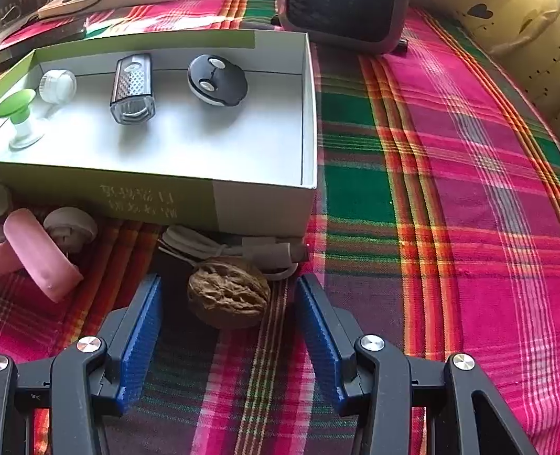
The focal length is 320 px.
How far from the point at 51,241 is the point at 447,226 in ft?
0.628

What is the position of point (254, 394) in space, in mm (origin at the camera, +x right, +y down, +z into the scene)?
(-7, 62, 108)

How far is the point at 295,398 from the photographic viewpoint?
0.356ft

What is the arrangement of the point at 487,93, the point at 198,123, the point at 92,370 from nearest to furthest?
the point at 92,370 < the point at 198,123 < the point at 487,93

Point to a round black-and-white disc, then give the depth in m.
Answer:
(217, 79), 0.186 m

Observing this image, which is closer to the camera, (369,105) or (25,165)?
(25,165)

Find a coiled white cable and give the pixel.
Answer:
[194, 244]

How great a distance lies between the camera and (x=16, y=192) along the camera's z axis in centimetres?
13.0

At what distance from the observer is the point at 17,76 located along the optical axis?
0.181 m

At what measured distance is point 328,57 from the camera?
0.249 meters

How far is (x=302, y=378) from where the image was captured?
0.372ft

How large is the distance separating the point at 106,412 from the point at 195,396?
49 millimetres

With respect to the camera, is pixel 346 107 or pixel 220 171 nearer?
pixel 220 171

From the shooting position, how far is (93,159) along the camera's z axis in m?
0.164

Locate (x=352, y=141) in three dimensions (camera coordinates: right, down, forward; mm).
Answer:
(45, -51, 188)

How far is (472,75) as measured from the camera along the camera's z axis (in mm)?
272

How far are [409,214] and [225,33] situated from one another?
17.1 cm

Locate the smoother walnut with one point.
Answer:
(228,292)

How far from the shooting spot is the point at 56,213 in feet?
0.383

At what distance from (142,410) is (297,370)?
0.197 feet
